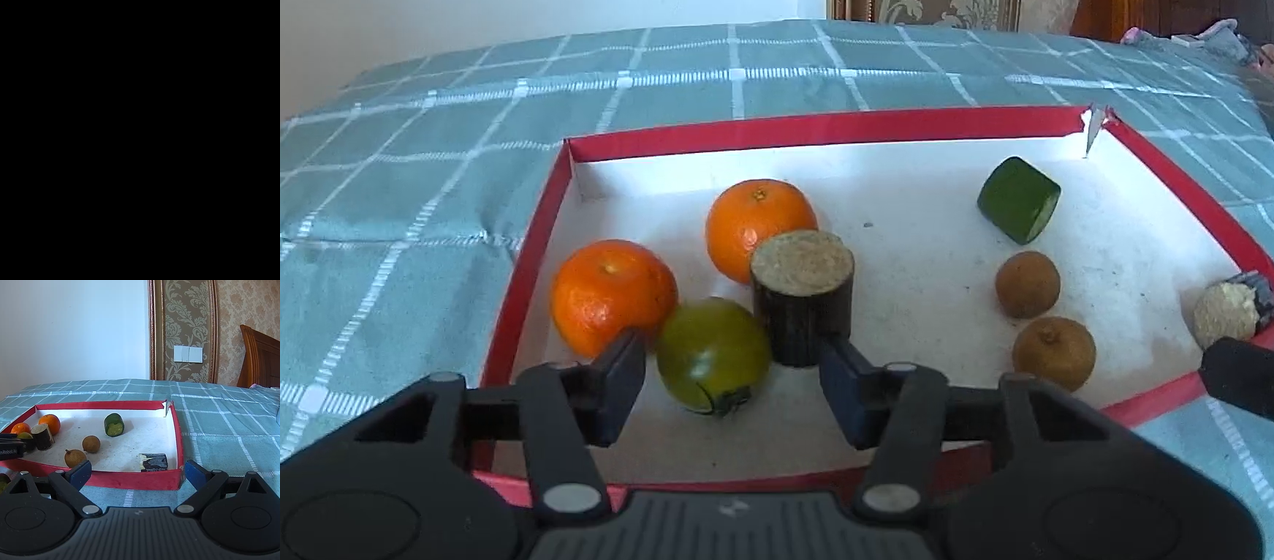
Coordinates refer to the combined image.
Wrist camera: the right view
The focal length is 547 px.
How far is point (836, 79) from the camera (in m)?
0.42
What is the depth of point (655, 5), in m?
0.78
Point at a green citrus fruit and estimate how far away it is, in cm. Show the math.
Pixel: (713, 355)
Edges: (669, 313), (752, 396)
Size in pixels = √((752 − 669)² + (396 − 313)²) = 117 px
Actual size ≈ 3.5 cm
Depth = focal length × actual size ÷ size in pixels = 547 × 3.5 ÷ 117 = 16.4 cm
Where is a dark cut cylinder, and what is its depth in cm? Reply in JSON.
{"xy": [803, 297], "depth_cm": 16.1}
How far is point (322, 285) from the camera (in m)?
0.22
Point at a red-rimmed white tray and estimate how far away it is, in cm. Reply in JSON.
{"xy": [1172, 194], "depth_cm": 22.6}
